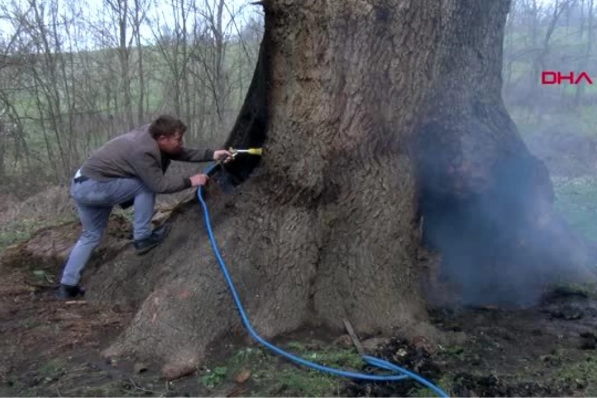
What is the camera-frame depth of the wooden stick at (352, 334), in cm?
412.1
